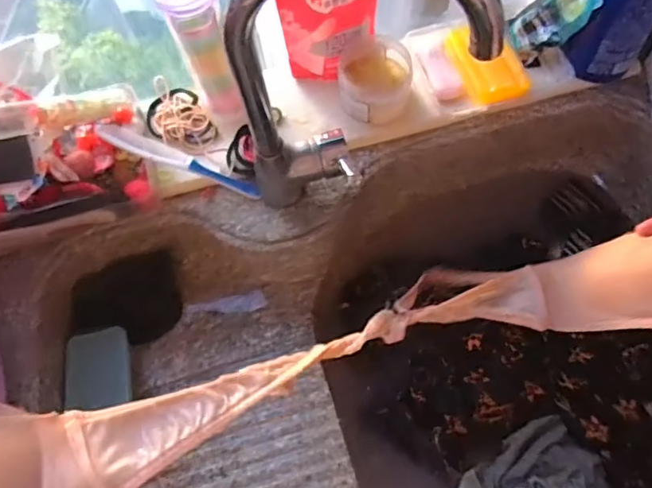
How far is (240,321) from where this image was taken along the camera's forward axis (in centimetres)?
67.3

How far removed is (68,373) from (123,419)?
0.751 ft

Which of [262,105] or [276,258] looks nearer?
[262,105]

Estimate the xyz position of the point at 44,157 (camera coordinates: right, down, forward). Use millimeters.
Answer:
(-285, -88, 549)

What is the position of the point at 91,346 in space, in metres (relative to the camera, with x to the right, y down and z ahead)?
(-0.261, 0.114, 0.614)

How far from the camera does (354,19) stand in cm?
57.9

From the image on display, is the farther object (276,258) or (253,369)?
(276,258)

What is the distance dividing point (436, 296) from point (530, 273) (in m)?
0.16

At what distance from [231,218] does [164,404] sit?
227 millimetres

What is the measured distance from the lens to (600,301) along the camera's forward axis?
1.697 ft

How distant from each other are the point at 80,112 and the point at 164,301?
247 millimetres

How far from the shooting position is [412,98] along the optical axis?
2.020ft

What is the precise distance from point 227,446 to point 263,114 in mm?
358

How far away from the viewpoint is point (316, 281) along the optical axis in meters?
0.69

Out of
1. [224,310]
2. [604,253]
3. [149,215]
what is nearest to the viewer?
[604,253]

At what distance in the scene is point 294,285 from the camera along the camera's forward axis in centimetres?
68.3

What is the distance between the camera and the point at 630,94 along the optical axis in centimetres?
65.1

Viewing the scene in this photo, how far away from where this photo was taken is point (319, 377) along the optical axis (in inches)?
24.36

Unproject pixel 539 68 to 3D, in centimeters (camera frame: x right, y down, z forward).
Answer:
(26.2, -21.6, 63.7)

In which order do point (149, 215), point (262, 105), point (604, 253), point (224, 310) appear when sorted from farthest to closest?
1. point (224, 310)
2. point (149, 215)
3. point (604, 253)
4. point (262, 105)

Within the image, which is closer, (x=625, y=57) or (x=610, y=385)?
(x=625, y=57)

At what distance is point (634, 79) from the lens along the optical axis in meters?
0.65

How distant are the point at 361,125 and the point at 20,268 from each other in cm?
40.5
